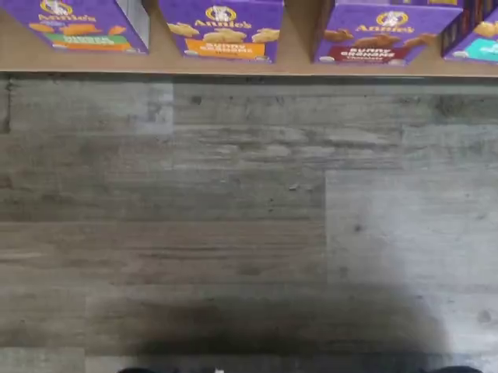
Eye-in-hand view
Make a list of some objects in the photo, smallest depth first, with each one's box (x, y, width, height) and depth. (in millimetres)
- purple cracker box: [315, 0, 150, 66], 568 mm
- purple cracker box: [160, 0, 124, 63], 573 mm
- purple cracker box: [0, 0, 149, 53], 578 mm
- purple cracker box: [442, 0, 56, 64], 611 mm
- wooden shelf: [0, 0, 498, 78], 691 mm

